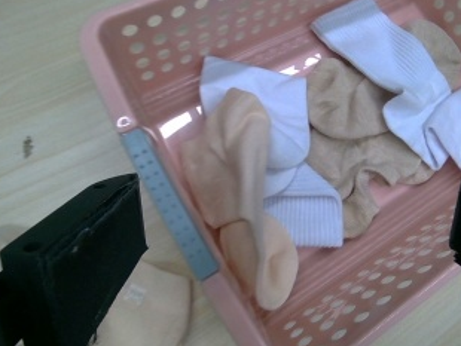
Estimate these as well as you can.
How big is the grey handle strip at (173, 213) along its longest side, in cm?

7.8 cm

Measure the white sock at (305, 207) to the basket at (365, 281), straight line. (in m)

0.062 m

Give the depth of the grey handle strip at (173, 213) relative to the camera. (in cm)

15.1 cm

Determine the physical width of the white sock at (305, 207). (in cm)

5.4 cm

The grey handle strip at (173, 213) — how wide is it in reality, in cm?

1.1 cm

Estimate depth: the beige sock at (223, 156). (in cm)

20.5 cm

